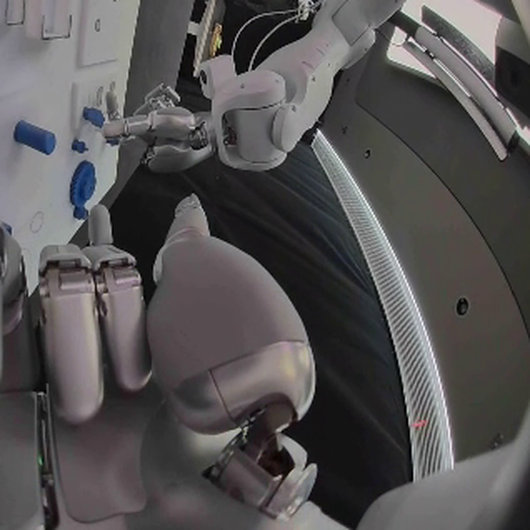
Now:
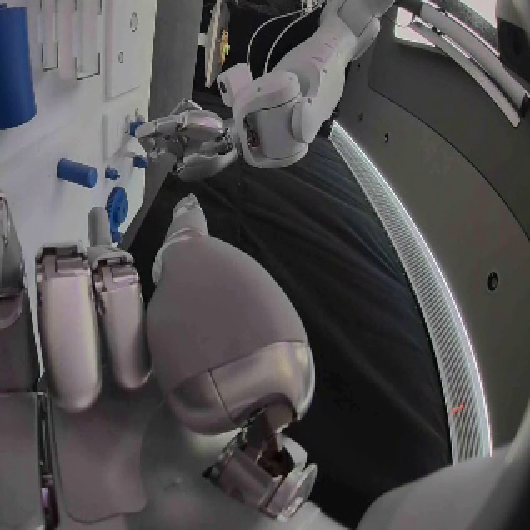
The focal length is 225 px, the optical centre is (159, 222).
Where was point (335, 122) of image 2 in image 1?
[318, 131]
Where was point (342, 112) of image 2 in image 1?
[326, 122]
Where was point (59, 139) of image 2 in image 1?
[20, 100]
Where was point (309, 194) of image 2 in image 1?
[286, 197]
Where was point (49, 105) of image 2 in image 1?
[11, 63]
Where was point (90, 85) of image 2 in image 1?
[60, 49]
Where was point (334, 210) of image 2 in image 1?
[309, 216]
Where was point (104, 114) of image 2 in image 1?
[74, 82]
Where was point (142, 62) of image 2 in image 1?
[122, 35]
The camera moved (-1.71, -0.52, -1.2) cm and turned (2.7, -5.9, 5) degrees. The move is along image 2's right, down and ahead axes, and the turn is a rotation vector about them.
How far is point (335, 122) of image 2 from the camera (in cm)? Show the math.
Same point in image 1: (318, 131)
Lens distortion: too large to triangulate
Estimated depth ≈ 242.0 cm
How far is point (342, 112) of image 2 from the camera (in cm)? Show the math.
Same point in image 1: (326, 122)
Lens distortion: too large to triangulate
Estimated depth ≈ 229.7 cm
